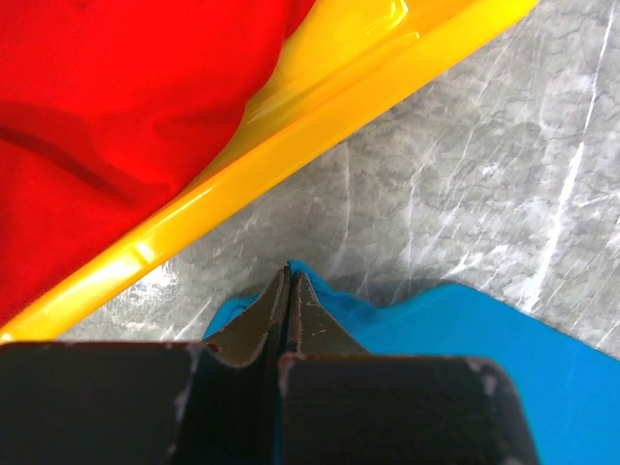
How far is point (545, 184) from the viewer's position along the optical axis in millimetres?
199

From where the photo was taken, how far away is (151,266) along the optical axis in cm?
10.4

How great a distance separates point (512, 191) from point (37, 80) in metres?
0.210

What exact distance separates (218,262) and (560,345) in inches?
8.31

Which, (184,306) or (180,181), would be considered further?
(184,306)

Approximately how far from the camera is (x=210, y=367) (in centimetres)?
4.0

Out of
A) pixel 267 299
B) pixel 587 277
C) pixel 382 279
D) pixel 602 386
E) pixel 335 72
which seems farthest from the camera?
pixel 602 386

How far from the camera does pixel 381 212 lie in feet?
0.603

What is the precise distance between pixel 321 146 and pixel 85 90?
0.083m

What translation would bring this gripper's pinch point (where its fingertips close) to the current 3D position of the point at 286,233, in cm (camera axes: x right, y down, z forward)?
(-0.4, -1.8, 2.7)

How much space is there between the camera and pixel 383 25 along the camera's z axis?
0.159 meters

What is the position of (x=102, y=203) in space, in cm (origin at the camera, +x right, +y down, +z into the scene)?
(-5.7, -0.9, 10.4)

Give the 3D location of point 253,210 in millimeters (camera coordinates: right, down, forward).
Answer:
(-25, -11, 171)

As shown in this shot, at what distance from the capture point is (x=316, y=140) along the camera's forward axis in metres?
0.106

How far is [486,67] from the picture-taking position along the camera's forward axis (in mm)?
176

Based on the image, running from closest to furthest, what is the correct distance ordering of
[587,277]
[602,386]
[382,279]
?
[382,279], [587,277], [602,386]

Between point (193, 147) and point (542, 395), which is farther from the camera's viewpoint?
point (542, 395)

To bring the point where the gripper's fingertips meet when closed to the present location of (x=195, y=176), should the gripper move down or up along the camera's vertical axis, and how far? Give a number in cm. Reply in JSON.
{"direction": "up", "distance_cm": 3.6}

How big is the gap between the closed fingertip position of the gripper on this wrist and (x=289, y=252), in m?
0.032

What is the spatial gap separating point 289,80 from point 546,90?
12.9cm

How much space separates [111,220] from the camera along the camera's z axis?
0.104 metres

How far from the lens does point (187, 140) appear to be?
0.117 meters

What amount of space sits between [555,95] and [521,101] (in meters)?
0.019

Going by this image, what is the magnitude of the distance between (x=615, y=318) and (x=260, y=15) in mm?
268

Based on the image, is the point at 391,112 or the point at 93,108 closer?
the point at 93,108

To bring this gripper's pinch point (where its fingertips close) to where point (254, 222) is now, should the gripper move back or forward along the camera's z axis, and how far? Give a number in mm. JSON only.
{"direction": "forward", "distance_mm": 23}

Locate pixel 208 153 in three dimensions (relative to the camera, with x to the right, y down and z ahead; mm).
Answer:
(-33, -27, 123)
